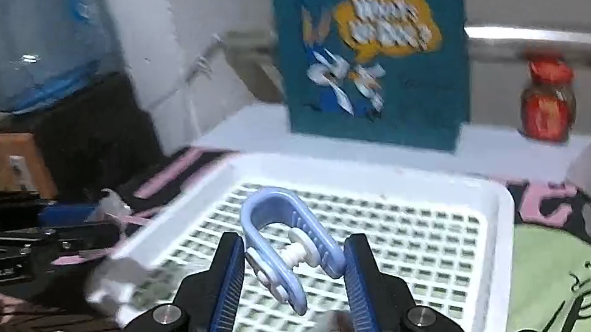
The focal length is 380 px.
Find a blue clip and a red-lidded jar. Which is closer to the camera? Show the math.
Blue clip: pixel (273, 204), depth ≈ 13.7 cm
Red-lidded jar: pixel (547, 99), depth ≈ 40.1 cm
Comparison: 13.7 < 40.1
Closer: blue clip
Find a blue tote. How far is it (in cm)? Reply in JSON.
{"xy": [367, 3], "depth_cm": 45.5}
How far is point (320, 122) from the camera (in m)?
0.55
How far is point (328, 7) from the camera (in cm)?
48.2
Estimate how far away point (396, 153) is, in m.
0.48
